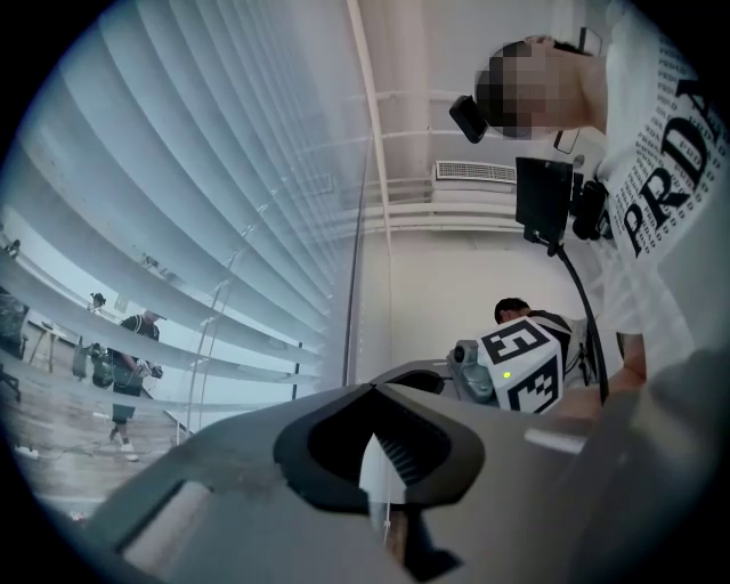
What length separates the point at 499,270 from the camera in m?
1.481

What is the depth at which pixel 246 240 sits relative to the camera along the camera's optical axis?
4.72 inches

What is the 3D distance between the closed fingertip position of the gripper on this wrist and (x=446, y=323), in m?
1.397

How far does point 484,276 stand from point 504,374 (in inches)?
68.03

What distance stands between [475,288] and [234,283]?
67.41 inches

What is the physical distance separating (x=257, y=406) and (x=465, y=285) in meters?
1.673

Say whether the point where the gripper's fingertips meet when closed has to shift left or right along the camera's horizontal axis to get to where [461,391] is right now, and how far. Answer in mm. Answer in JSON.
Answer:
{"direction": "right", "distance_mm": 77}

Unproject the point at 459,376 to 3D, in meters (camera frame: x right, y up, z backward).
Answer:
(0.089, -0.082, -0.146)

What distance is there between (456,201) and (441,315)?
3.467ft

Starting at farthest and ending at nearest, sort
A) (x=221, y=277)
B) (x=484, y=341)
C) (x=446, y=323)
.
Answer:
(x=446, y=323) → (x=484, y=341) → (x=221, y=277)

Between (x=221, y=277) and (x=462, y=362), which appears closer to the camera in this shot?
(x=221, y=277)

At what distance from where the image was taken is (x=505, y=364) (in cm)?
10.4

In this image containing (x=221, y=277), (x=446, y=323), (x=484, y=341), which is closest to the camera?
(x=221, y=277)

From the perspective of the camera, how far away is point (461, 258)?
158.1cm

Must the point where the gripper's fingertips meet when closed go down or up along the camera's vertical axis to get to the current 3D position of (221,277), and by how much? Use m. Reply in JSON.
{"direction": "up", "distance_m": 0.064}

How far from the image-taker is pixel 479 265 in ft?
5.011

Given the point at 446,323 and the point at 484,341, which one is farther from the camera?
the point at 446,323

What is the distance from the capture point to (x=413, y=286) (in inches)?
59.40

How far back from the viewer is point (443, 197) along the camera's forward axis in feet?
4.540

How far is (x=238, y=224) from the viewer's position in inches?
4.38

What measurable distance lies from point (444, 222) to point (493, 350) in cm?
155.5

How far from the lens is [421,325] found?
4.445 ft

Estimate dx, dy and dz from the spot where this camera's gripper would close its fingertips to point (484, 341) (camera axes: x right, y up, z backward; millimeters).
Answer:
(106, 5, -37)

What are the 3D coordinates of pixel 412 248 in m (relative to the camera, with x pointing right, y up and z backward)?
(0.455, 0.458, -1.693)

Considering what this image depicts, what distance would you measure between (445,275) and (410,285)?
1.172 feet

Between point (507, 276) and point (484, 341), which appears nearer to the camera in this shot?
point (484, 341)

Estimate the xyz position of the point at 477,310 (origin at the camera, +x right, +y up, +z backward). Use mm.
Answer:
(950, -155, -1342)
